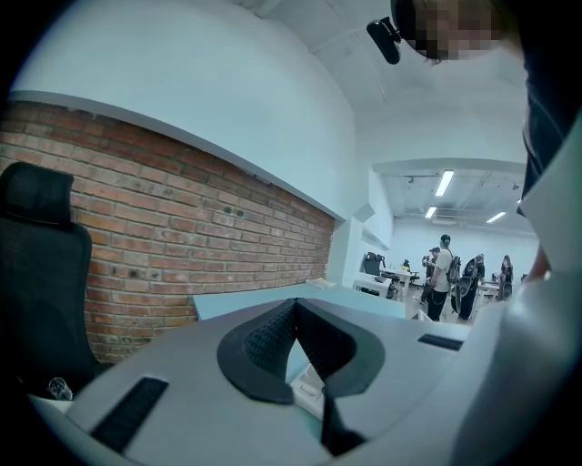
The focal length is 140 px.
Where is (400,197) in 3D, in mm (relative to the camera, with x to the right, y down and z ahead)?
(3427, -1070, 3650)

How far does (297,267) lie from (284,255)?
0.637ft

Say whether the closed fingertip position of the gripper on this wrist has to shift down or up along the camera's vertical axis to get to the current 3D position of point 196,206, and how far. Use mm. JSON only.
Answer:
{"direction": "up", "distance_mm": 170}

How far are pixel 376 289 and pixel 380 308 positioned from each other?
0.78m

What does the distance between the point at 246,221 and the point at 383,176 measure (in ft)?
11.49

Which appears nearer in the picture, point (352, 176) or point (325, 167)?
point (325, 167)

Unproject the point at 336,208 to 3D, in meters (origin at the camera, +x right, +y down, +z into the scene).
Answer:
(0.398, -0.205, 1.197)

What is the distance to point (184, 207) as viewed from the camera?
50.8cm

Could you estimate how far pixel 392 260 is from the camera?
14.580 feet

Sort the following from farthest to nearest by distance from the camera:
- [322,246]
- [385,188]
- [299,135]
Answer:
[385,188], [322,246], [299,135]

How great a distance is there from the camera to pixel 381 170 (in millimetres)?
1442

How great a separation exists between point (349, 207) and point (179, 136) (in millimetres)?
1448

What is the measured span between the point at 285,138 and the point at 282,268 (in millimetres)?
846

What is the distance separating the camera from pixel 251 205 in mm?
756

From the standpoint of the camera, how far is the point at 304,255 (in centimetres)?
113.7

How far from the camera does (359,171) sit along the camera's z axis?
4.496ft

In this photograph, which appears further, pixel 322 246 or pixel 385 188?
pixel 385 188

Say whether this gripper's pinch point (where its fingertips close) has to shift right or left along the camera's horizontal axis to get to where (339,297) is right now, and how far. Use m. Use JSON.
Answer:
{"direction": "right", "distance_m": 0.345}

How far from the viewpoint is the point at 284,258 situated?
3.199 feet

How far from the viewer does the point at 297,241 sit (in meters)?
1.07

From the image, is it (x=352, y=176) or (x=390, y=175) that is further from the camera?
(x=390, y=175)

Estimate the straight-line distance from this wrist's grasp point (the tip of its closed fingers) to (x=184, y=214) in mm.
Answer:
643

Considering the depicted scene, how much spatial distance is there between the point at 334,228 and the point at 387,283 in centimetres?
108.1

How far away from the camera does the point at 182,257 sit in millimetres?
513

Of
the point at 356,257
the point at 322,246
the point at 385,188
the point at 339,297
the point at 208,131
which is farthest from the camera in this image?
the point at 385,188

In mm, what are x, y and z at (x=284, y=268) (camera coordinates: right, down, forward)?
(-63, 266, 978)

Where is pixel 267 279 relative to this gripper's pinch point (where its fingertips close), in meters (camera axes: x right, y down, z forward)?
(-0.175, 0.269, 0.768)
